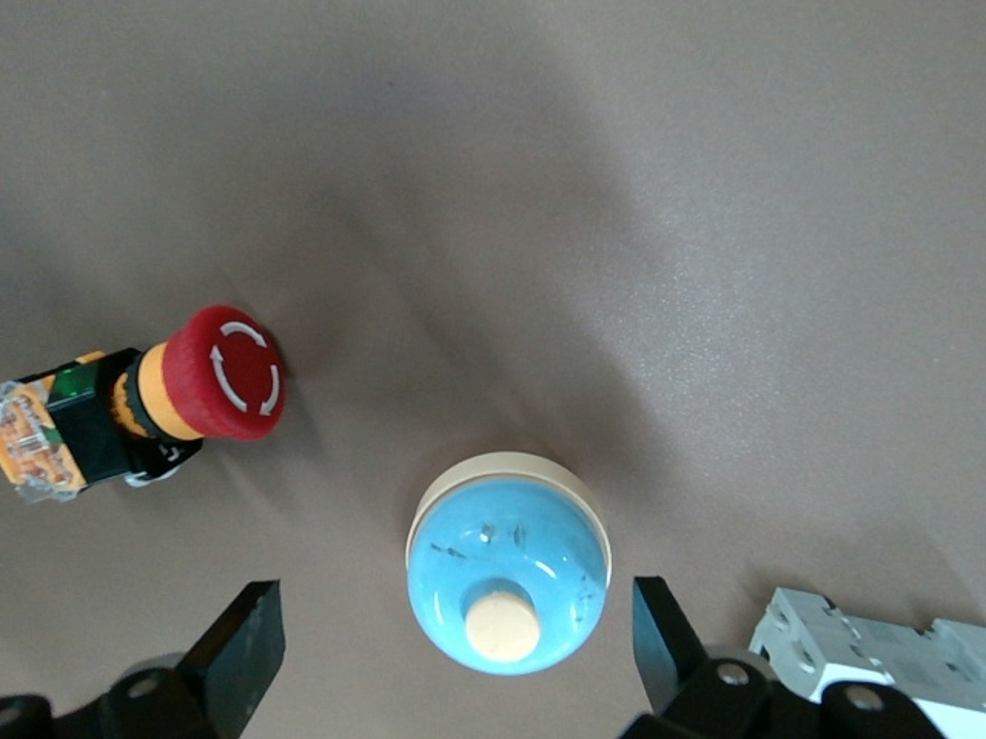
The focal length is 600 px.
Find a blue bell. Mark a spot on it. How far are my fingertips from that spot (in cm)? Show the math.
Where the fingertips would meet: at (457, 588), depth: about 16.4 cm
Blue bell: at (507, 562), depth: about 15.7 cm
Ahead = object depth - fingertip depth = 15.7 - 16.4 = -0.7 cm
Right of the fingertips: about 1.4 cm
Down from the fingertips: about -0.9 cm
Straight-line distance = sqrt(ahead^2 + right^2 + down^2) = sqrt((-0.7)^2 + 1.4^2 + (-0.9)^2) = 1.8 cm
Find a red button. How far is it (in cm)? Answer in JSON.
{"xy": [222, 376], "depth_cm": 15.4}
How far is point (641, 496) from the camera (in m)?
0.187
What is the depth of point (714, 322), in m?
0.171
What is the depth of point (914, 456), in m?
0.178
